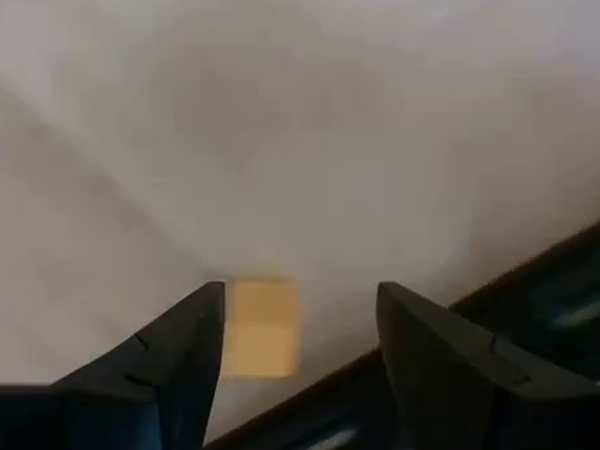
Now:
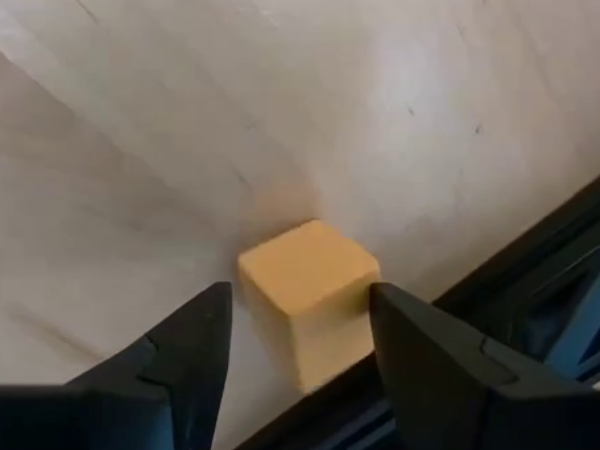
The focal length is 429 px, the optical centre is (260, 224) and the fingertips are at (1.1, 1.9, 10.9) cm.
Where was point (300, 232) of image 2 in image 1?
[267, 286]
